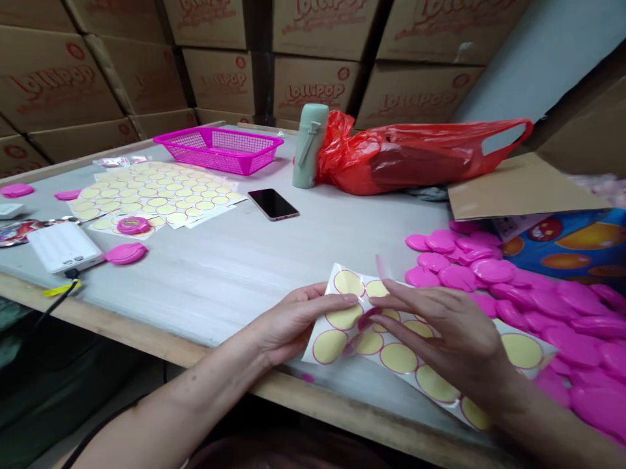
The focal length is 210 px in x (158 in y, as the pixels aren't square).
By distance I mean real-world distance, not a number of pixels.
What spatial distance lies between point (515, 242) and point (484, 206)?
0.120 metres

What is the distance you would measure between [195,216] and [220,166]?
0.284 metres

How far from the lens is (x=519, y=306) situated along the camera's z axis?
34.5 cm

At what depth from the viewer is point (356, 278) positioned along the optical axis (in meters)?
0.251

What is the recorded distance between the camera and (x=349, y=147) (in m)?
0.522

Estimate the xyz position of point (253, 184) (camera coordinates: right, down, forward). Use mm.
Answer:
(-173, -190, 574)

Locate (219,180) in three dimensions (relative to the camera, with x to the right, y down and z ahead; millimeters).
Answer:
(-270, -205, 562)

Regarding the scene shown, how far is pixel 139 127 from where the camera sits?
1.086 m

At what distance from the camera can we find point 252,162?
0.593m

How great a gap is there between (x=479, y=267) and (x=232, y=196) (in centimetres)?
54.5

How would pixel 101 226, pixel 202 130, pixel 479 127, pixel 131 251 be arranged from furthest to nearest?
pixel 202 130, pixel 479 127, pixel 101 226, pixel 131 251

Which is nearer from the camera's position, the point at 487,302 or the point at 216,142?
the point at 487,302

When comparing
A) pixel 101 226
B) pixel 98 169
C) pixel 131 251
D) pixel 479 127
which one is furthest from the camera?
pixel 98 169

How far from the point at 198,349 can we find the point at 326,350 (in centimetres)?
15.0

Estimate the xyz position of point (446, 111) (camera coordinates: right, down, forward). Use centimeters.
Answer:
(67.6, -84.2, 114.3)

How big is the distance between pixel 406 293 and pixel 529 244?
0.399 metres

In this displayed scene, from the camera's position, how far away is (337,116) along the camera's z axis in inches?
21.78

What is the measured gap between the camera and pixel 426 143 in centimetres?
50.2

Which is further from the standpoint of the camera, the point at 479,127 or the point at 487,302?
the point at 479,127

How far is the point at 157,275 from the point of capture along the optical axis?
0.310m

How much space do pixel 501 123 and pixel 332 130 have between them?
348 mm

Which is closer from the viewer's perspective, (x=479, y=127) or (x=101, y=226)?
(x=101, y=226)

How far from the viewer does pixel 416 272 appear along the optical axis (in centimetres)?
37.9
